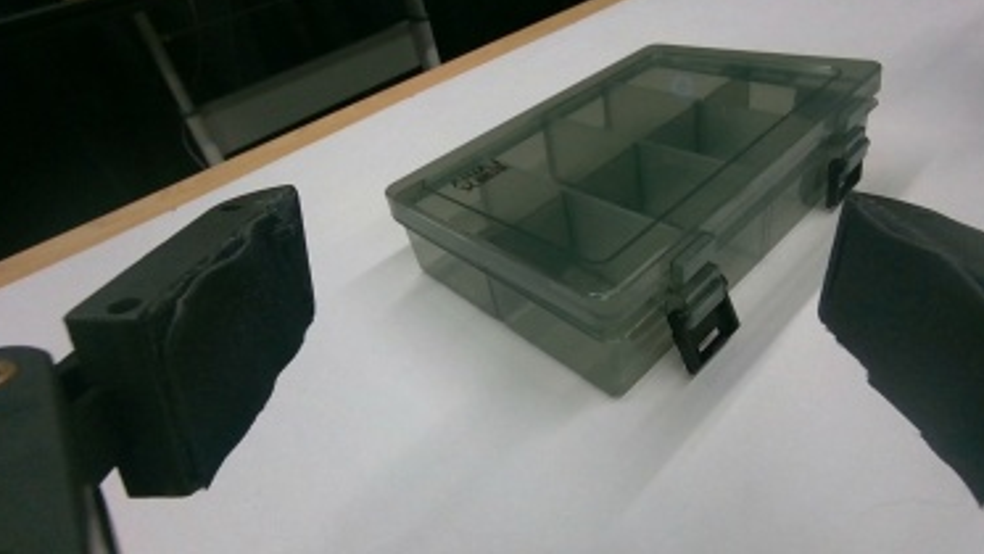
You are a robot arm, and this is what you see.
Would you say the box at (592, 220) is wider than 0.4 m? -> No
